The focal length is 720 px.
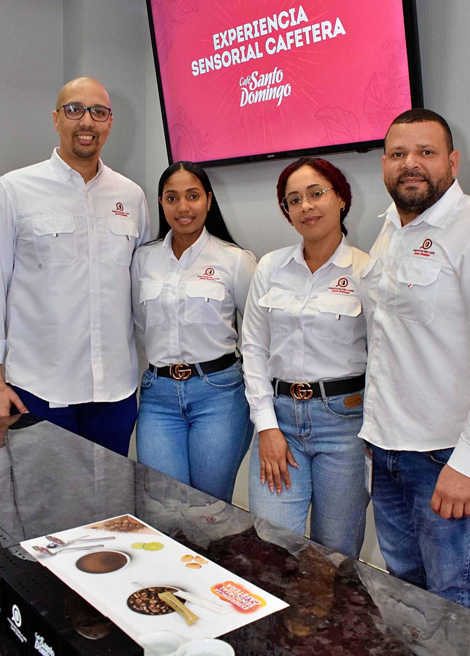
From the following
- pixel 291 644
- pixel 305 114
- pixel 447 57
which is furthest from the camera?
pixel 305 114

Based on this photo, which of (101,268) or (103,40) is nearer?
(101,268)

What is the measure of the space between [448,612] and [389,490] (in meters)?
0.94

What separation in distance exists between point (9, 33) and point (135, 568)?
356 cm

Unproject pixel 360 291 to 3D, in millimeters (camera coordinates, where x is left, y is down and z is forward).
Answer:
(-379, -111, 2154)

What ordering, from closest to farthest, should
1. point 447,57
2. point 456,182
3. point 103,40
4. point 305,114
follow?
point 456,182
point 447,57
point 305,114
point 103,40

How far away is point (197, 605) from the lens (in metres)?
1.10

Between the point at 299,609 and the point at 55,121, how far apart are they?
7.58 ft

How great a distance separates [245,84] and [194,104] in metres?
0.40

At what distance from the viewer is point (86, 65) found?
154 inches

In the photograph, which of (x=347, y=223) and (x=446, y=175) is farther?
(x=347, y=223)

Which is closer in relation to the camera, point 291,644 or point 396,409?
point 291,644

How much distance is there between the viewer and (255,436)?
7.98 feet

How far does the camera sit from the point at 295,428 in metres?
2.20

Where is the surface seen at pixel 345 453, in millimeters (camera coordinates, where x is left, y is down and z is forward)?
(-330, 375, 2148)

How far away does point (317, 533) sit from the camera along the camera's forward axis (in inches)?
88.5

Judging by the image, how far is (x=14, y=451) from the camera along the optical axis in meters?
1.89

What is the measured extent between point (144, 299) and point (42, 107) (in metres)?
1.99

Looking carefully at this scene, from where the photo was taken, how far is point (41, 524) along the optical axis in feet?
4.63

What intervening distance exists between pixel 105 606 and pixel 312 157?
6.15ft

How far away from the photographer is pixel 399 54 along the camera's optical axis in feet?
8.17

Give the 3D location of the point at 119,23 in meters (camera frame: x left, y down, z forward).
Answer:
(0.65, -1.72, 4.01)

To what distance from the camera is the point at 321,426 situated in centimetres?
216
